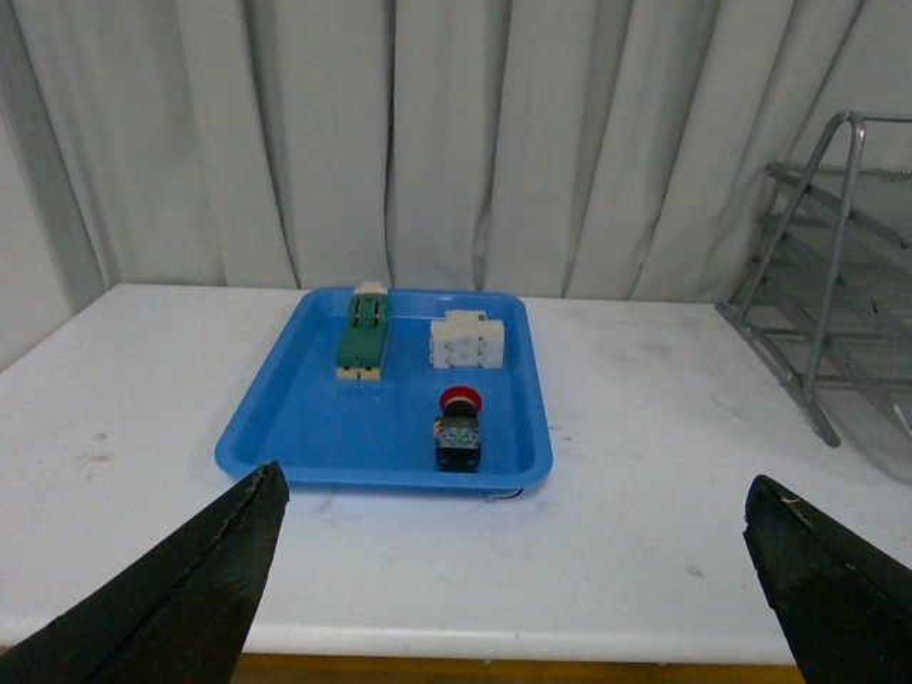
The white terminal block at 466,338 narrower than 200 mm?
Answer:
yep
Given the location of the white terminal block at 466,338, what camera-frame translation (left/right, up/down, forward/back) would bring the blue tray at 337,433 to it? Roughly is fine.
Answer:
117 mm to the right, 86 mm up, 76 mm forward
